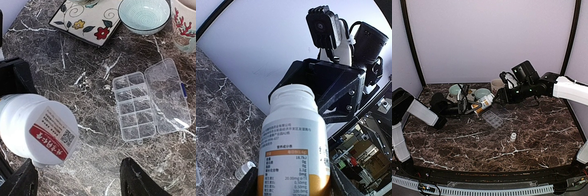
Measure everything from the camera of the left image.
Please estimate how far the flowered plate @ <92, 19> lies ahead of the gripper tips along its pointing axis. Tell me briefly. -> Looks like 0.365 m.
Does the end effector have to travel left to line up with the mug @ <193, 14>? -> No.
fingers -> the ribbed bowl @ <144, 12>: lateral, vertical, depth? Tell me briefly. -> Go 0.150 m right, 0.105 m up and 0.297 m forward.
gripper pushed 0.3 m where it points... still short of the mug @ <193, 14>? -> No.
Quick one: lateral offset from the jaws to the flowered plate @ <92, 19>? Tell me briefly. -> Something like 0.034 m right.
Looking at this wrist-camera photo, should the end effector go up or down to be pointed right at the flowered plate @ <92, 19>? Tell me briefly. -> That's a move up.
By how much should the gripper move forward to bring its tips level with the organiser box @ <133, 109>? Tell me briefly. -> The organiser box @ <133, 109>: 0.185 m.
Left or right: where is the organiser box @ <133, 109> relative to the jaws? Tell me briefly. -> My answer: right.
